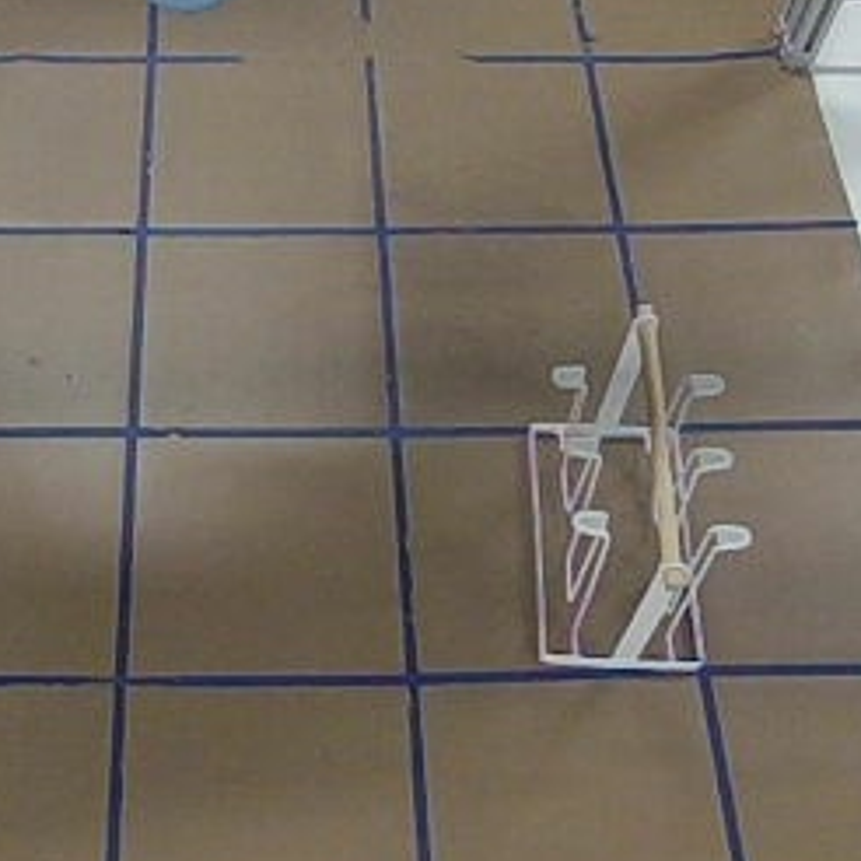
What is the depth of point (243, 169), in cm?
134.0
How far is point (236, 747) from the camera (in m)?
1.034
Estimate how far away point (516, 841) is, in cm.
99.5
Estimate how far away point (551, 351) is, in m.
1.223
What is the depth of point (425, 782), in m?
1.018
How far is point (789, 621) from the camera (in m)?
1.082
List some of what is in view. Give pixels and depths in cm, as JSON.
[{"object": "white dish rack", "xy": [628, 561], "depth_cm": 110.7}]
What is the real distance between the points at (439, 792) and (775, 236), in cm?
67.8
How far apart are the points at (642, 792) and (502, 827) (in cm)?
11.5
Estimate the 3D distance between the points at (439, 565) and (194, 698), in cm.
24.0
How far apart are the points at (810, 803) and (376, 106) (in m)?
0.817
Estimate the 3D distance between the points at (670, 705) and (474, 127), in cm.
65.5
